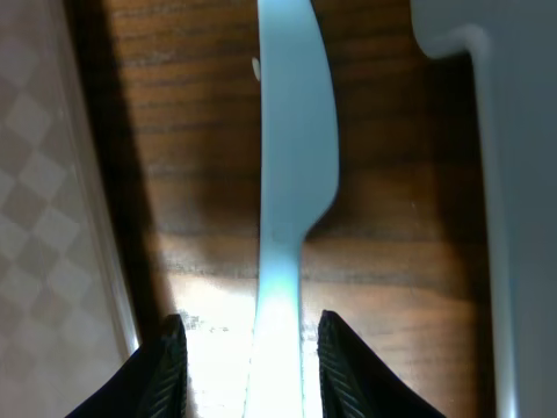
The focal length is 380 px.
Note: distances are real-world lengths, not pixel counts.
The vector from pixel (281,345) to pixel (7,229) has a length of 3.9 inches.
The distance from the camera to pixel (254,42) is 4.4 inches.
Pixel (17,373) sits 5.0 inches from the camera.
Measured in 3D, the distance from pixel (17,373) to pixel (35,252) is 1.8 inches.
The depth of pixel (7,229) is 4.7 inches.
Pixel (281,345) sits 5.0 inches from the camera.
